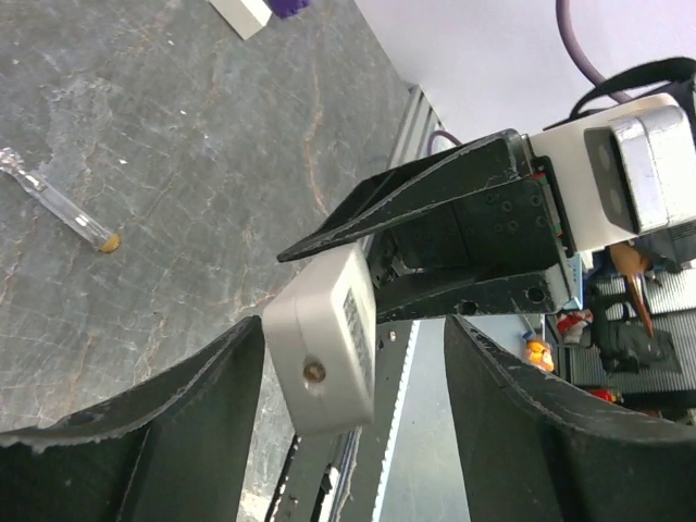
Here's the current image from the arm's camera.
Is the thin screwdriver at pixel 5,158 to your left, gripper-wise?
A) No
B) Yes
Answer:
B
Moving forward 10 cm along where it's aimed, does the hand stay short of the thin screwdriver at pixel 5,158?
A) Yes
B) No
Answer:
A
